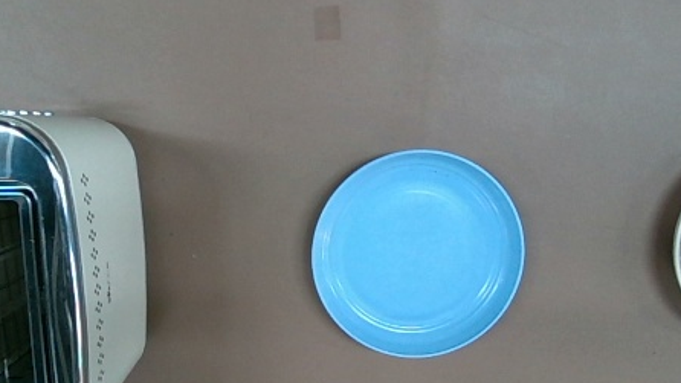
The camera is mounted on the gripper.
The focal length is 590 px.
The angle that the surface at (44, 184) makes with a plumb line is 83 degrees.
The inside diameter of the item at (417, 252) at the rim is 18 centimetres.
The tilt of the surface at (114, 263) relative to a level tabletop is 90 degrees.
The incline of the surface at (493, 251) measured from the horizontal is 15 degrees.
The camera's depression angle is 82 degrees.
